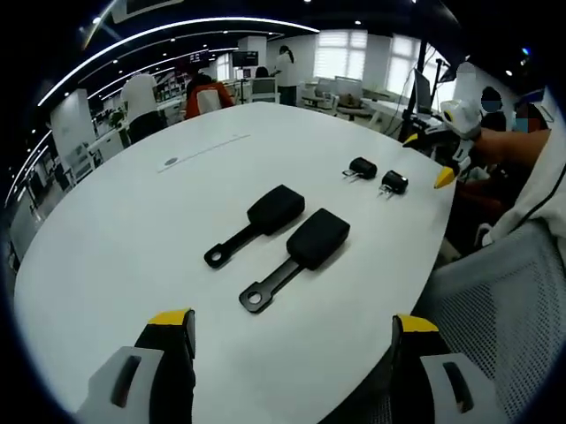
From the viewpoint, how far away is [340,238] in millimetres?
214

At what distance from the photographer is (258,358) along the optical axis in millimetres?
137

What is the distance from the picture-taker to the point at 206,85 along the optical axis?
135.9 centimetres

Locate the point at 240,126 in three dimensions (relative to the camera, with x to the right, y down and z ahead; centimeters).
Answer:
(-16.9, -33.3, 55.0)

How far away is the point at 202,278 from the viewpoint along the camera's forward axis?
0.189 m

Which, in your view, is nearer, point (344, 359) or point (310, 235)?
point (344, 359)

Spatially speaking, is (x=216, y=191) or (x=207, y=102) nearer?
(x=216, y=191)

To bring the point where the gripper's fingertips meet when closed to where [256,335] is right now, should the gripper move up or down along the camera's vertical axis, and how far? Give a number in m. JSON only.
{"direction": "down", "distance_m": 0.044}

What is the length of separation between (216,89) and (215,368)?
2109mm

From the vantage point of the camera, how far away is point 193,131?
21.78 inches

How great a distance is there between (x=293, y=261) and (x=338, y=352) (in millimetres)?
112

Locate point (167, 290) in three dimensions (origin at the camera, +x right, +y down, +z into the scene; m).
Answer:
(-0.141, 0.074, 0.172)

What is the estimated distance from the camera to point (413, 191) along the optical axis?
1.090 ft

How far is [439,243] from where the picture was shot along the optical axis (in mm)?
238

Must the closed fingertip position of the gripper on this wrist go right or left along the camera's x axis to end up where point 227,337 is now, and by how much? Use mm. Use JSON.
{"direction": "left", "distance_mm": 63}

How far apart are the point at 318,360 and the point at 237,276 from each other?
123 millimetres

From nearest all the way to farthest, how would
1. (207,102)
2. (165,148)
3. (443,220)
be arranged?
(443,220) → (165,148) → (207,102)

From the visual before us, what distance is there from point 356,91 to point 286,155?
3214 millimetres

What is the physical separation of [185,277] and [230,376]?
4.78 inches

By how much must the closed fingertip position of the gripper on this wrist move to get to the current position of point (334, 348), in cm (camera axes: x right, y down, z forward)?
(3.8, 5.8, 3.1)

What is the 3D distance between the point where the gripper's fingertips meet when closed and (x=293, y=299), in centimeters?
6.8

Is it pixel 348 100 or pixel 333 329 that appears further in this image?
pixel 348 100

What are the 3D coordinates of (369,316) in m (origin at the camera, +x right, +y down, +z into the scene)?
(0.083, 0.096, 0.168)

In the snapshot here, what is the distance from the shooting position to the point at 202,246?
0.729 feet

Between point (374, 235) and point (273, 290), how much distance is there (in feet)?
0.516

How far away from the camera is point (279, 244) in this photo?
9.06 inches

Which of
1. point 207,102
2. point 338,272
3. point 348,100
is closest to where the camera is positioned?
point 338,272
